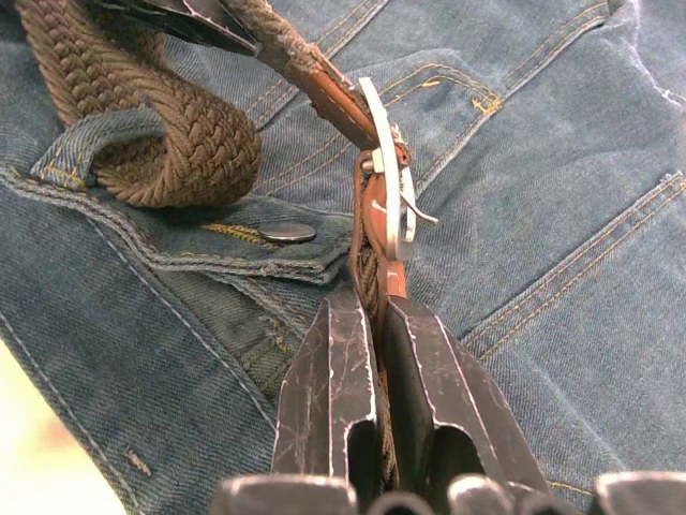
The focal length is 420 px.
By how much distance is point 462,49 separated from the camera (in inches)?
8.25

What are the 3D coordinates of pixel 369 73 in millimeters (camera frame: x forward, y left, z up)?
(189, -11, 82)

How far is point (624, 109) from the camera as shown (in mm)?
216

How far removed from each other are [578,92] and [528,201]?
0.080 m

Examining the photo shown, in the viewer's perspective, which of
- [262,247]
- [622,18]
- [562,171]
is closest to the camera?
[262,247]

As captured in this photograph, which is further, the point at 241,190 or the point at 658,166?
the point at 658,166

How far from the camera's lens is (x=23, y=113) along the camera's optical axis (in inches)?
5.16

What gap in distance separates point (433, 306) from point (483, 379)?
0.077m

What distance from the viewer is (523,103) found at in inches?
7.96

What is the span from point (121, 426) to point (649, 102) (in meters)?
0.278

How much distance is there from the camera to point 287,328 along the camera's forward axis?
124 mm

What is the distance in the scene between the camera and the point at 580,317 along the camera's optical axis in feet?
0.537

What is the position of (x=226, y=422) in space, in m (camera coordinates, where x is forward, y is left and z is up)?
(0.114, 0.032, -0.046)

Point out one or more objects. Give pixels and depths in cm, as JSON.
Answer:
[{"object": "snap button", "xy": [287, 230], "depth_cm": 13.7}]

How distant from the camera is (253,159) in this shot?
0.128 meters

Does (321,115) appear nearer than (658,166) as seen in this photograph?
Yes

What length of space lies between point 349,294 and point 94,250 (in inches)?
3.19

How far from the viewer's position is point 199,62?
17.2 centimetres
